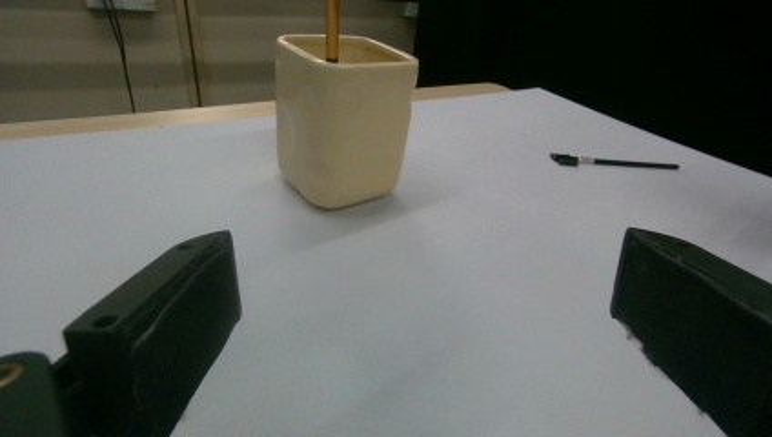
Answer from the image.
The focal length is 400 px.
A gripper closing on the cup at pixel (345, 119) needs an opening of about 0.097 m.
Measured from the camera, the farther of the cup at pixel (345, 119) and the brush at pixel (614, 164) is the brush.
